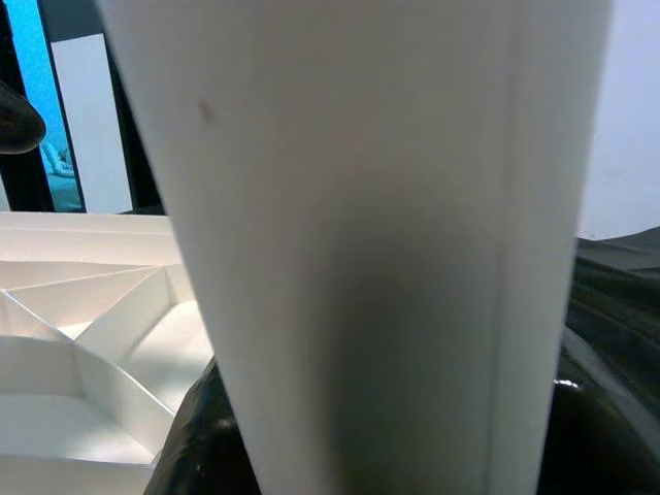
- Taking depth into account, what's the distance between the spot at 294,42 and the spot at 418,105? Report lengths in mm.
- 13 mm
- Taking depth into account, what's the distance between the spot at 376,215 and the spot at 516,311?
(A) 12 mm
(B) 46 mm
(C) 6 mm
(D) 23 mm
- (D)
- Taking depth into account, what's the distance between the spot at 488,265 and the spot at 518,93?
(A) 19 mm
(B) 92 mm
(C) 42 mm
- (A)
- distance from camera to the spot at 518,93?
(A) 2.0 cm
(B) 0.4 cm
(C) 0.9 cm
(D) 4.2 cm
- (D)
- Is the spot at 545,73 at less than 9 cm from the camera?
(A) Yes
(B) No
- (A)
